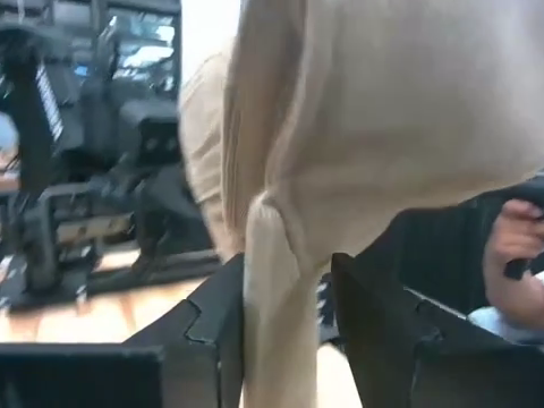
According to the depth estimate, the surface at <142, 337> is 60 millimetres from the camera.
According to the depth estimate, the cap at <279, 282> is 88 millimetres from the camera.
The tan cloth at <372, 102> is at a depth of 89 millimetres.
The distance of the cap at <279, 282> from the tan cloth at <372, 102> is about 49 millimetres.
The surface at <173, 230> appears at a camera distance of 249 millimetres.
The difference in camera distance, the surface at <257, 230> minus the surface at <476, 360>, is 41 millimetres.
